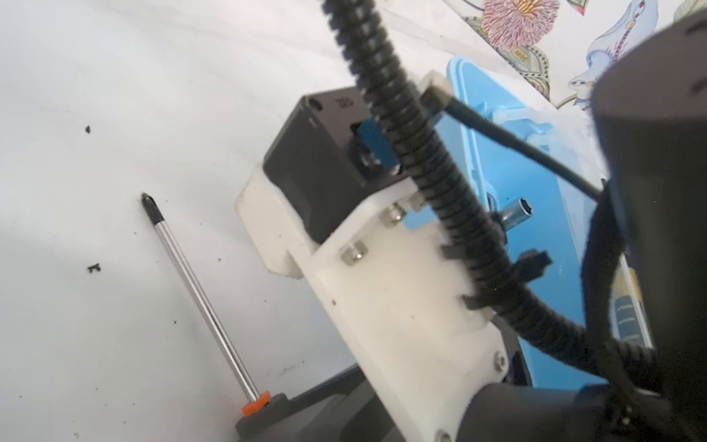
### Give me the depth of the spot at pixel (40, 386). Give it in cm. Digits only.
15.5

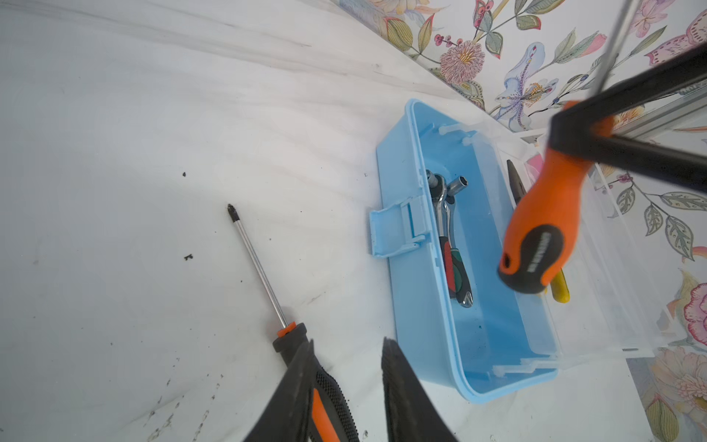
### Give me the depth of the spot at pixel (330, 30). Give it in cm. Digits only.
36.3

